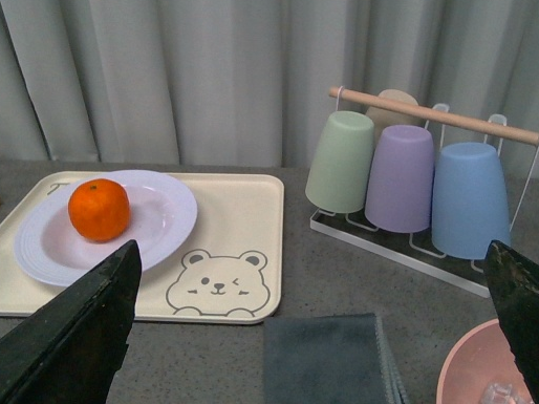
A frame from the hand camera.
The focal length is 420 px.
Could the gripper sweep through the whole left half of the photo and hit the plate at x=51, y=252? yes
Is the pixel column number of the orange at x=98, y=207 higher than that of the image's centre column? no
